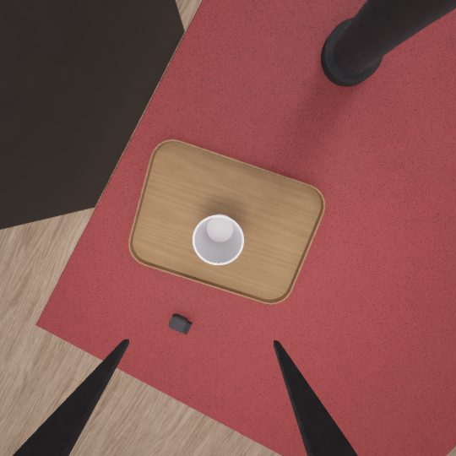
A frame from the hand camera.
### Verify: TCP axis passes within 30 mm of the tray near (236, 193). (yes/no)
no

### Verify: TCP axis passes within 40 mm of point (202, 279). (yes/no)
no

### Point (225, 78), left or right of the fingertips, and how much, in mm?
19 right

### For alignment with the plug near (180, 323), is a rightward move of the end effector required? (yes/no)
no

